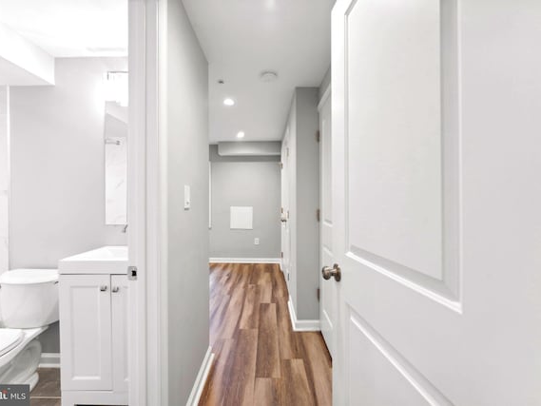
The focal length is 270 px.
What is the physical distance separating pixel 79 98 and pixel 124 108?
320 millimetres

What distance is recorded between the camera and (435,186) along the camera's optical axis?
0.50 m

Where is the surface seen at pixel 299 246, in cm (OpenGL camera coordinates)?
(28, -42, -262)

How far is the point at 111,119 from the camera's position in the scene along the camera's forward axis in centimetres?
211

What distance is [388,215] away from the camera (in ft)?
2.17

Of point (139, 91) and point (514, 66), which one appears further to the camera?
point (139, 91)

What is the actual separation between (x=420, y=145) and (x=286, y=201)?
10.8 feet

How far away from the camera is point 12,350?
156cm

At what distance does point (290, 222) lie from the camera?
3008 millimetres

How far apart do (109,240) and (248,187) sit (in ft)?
11.6

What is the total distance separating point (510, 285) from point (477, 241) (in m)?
0.07

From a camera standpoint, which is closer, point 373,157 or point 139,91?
point 373,157

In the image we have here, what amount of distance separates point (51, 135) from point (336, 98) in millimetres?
2182

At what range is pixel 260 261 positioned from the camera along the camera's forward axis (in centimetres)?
550

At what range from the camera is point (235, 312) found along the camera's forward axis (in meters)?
3.01

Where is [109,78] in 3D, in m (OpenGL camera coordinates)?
(-1.20, 0.93, -2.02)

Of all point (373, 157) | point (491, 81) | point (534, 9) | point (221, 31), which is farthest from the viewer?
point (221, 31)

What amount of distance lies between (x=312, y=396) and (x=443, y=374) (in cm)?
151

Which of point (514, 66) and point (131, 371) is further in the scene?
point (131, 371)

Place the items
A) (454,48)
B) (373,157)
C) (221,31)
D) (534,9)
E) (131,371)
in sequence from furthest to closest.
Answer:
1. (221,31)
2. (131,371)
3. (373,157)
4. (454,48)
5. (534,9)

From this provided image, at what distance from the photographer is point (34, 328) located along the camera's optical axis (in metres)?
1.82

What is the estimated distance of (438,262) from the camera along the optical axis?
1.62ft

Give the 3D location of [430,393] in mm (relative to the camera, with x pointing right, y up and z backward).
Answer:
(303, -362, -518)
